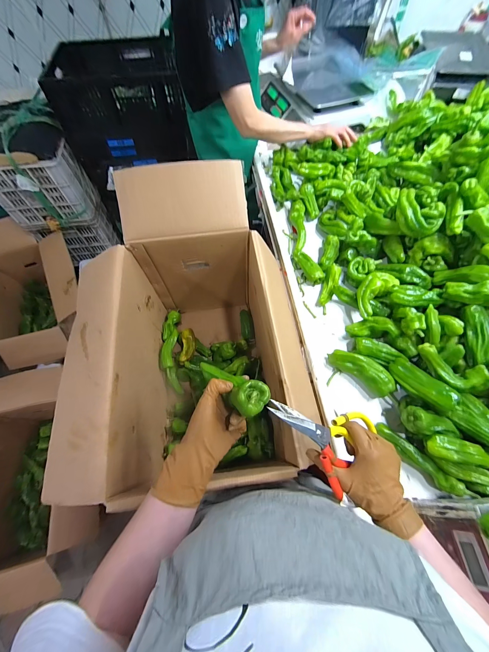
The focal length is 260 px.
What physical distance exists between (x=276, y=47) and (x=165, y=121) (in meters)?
0.445

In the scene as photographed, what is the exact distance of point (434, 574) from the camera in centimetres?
24.2

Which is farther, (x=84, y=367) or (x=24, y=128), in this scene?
(x=24, y=128)

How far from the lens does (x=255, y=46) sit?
2.134 feet

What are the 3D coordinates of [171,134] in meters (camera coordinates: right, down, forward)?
(-0.286, -0.751, 1.004)

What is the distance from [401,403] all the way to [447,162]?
624 millimetres

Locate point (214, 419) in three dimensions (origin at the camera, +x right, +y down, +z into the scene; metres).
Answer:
(-0.040, 0.126, 0.346)

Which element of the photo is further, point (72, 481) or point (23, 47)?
point (23, 47)

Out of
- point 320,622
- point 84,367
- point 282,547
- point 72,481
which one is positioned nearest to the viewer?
point 320,622

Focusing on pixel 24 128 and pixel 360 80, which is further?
pixel 24 128

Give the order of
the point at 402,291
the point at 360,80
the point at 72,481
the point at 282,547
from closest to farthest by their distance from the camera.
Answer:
the point at 282,547 → the point at 72,481 → the point at 402,291 → the point at 360,80

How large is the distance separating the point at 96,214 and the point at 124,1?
757 mm

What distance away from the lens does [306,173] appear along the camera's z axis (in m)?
0.750

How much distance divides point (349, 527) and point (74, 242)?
153.2 centimetres

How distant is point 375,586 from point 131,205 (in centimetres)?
67.8

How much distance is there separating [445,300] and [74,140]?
1.358 m

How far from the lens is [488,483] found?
0.433 meters

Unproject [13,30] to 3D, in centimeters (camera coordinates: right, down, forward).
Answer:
(-85.9, -109.9, 95.3)

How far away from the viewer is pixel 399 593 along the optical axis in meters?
0.203

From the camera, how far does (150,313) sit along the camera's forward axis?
2.292ft

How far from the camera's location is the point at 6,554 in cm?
93.5

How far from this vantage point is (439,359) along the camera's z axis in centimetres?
48.6

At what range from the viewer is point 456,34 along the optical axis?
1004mm
